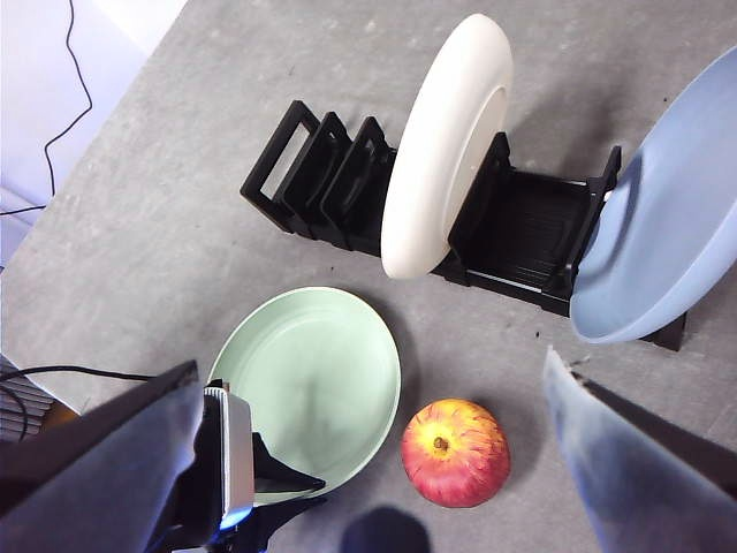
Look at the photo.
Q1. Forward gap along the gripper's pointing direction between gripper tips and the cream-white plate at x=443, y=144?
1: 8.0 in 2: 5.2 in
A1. 1

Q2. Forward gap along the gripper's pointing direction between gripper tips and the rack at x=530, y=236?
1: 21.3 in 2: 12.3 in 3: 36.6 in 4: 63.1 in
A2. 2

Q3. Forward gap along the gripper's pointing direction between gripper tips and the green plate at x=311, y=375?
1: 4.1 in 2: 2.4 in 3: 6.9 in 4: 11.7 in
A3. 4

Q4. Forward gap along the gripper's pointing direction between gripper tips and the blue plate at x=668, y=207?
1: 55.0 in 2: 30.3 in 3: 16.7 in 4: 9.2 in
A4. 4

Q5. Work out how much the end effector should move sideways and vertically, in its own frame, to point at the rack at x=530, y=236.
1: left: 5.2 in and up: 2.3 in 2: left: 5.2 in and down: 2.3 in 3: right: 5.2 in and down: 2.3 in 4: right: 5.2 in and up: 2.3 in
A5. 3

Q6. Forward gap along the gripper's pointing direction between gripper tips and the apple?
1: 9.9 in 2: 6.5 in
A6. 2

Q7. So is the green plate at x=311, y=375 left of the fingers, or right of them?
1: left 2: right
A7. 1

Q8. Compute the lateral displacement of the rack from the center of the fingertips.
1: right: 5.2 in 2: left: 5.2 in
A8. 1

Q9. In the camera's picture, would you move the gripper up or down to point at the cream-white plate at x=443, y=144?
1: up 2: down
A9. 1

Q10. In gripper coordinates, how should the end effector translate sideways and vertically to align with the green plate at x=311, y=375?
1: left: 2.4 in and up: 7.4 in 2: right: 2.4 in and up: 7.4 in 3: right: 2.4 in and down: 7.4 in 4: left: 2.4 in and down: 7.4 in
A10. 4

